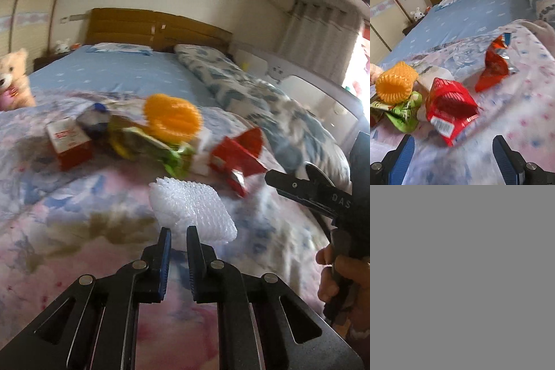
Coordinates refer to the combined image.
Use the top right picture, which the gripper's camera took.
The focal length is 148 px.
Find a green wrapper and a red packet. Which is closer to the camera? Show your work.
Green wrapper: at (401, 114), depth: about 23.0 cm
Red packet: at (449, 107), depth: about 17.5 cm
Depths: 17.5 < 23.0
Closer to the camera: red packet
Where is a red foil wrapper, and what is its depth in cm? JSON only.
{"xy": [494, 66], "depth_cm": 19.7}
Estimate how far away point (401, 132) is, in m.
0.239
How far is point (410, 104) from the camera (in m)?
0.237
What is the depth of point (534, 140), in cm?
12.6
